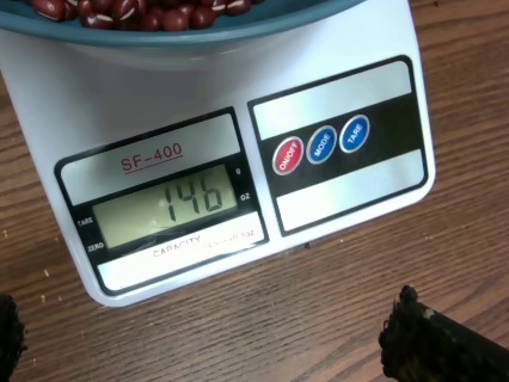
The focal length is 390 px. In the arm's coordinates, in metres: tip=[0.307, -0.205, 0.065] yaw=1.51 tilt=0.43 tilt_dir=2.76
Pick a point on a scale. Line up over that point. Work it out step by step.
Scale: at (214, 158)
Where the gripper would land: (188, 259)
Offset right in the picture ≈ 0.009 m
Offset up in the picture ≈ 0.040 m
Picture right, in the arm's axes = (cos(yaw), sin(yaw)) = (cos(1.51), sin(1.51)) = (0.061, 0.998)
Picture up, in the arm's axes = (-sin(yaw), cos(yaw)) = (-0.998, 0.061)
Move = offset right · picture right + offset up · picture up = 0.009 · (0.061, 0.998) + 0.040 · (-0.998, 0.061) = (-0.039, 0.011) m
Goal = tip + move = (0.307, -0.205) + (-0.039, 0.011) = (0.268, -0.194) m
Distance to move = √((-0.039)² + 0.011²) = 0.041 m
Lined up to begin with (within 0.02 m)? 0.041 ≥ 0.02, so no
